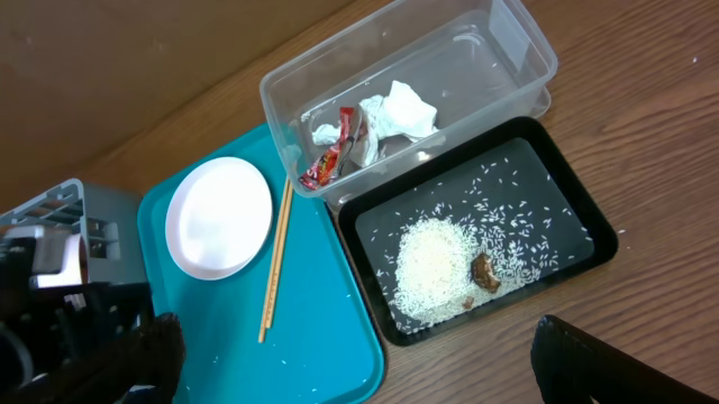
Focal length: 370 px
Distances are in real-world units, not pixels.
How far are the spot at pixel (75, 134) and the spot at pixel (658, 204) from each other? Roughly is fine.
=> 84 centimeters
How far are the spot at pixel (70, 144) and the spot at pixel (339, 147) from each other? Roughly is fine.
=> 50 centimeters
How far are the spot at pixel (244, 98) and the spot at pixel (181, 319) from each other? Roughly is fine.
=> 36 centimeters
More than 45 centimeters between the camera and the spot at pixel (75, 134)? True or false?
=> true
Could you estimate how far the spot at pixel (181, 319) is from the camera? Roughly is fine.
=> 54 centimeters
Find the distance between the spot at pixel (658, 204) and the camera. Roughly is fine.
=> 40 centimeters
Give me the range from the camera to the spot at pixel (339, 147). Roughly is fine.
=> 47 centimeters
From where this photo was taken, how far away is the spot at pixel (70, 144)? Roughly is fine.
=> 63 centimeters
